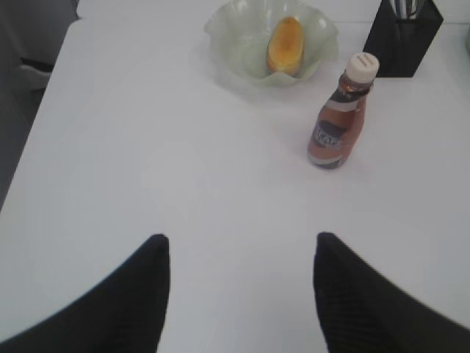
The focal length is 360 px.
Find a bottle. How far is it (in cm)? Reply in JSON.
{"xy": [340, 120], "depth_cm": 42.0}
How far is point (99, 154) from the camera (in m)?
0.49
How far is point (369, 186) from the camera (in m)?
0.48
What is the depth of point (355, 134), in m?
0.43
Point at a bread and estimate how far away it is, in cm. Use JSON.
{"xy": [286, 44], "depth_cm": 54.1}
